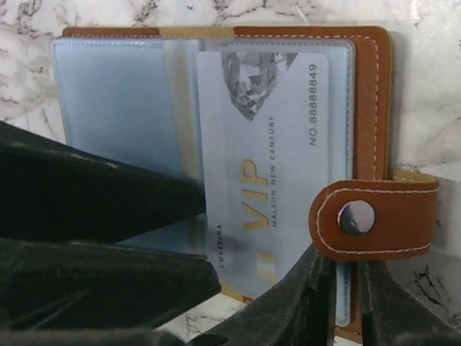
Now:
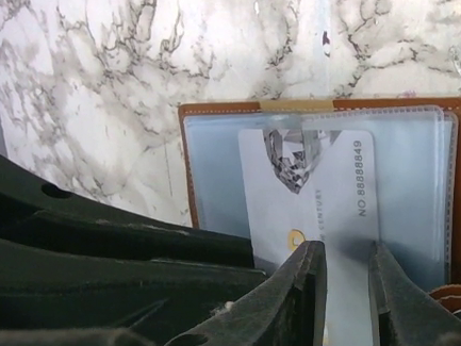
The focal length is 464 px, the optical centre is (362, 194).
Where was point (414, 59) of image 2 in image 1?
[264, 6]
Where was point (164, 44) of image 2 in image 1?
[22, 7]
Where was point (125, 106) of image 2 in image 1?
out of view
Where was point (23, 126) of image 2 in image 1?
out of view
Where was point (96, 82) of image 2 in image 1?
out of view
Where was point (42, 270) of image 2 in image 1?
moved
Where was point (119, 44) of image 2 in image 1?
out of view
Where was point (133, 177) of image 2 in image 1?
out of view
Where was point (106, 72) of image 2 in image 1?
out of view
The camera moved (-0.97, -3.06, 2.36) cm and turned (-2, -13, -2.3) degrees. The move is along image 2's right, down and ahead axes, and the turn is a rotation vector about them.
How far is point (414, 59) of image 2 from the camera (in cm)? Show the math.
Same point in image 1: (264, 6)
Lens distortion: small
Corrected for the turn = (264, 6) rotated by (2, 13, 2.3) degrees = (378, -11)
Disparity in y = -11 - 59 = -70 px
Pixels from centre = -11 - 194 = -205 px
Depth = (focal length * move down - pixels from centre * move ahead) / disparity = (464 * (-3.06) - (-205) * 2.36) / (-70) = (-1419.84 - (-483.8)) / (-70) = -936.04 / (-70) = 13.4 cm
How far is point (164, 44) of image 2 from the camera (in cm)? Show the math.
Same point in image 1: (22, 7)
Lens distortion: too large to triangulate
Depth ≈ 22.6 cm
